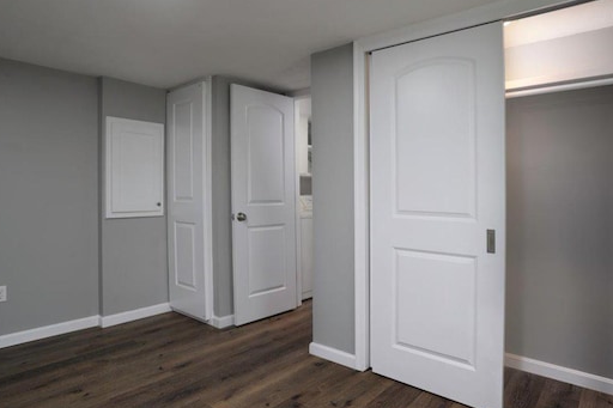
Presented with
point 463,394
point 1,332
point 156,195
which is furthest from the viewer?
point 156,195

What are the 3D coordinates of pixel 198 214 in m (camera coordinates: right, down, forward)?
(-0.98, 0.09, 3.44)

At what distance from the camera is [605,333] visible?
7.26ft

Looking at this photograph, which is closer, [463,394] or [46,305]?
[463,394]

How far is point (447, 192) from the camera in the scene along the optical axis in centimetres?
215

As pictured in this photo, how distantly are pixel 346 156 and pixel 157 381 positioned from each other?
188 cm

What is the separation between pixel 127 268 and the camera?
3.52 m

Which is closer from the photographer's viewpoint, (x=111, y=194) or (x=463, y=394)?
(x=463, y=394)

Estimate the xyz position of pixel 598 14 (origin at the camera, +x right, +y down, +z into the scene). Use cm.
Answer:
(161, -105, 208)

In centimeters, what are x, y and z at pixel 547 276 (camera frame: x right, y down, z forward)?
(152, 46, 240)

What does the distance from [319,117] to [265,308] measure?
186 centimetres

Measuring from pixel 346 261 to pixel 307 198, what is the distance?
6.28ft

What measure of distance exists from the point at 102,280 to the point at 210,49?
220 centimetres

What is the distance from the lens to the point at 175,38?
8.13 ft

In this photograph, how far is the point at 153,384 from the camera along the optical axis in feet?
7.81

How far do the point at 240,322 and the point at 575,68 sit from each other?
121 inches

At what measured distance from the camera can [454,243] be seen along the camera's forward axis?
213 cm

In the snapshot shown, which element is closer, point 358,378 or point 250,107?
point 358,378

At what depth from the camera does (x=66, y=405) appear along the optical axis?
2153mm

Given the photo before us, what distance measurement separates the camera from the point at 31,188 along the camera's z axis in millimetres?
3030

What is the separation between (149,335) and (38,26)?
2366 millimetres

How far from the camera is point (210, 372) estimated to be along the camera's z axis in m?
2.53

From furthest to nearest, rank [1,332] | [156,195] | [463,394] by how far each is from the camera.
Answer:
[156,195], [1,332], [463,394]
